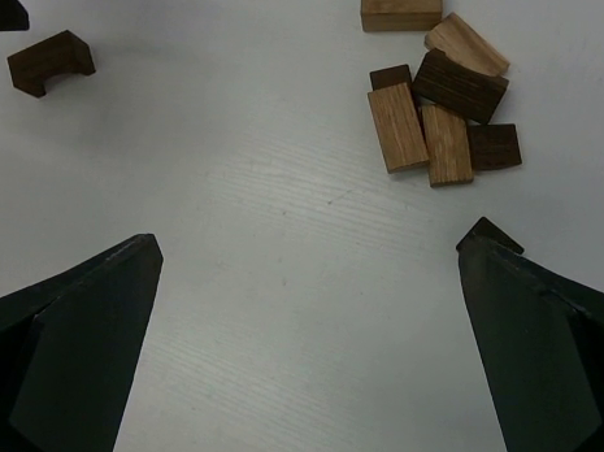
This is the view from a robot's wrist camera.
Operator: If the mid-brown wood block located at (398, 4) is nudged a bit to the right in the camera view, does the horizontal gap between it and the brown wooden block located at (64, 53) shrink?
Robot: no
Operator: If this photo were flipped vertically, which side of the mid-brown wood block located at (398, 4) would the brown wooden block located at (64, 53) appear on, right or left?
Robot: left
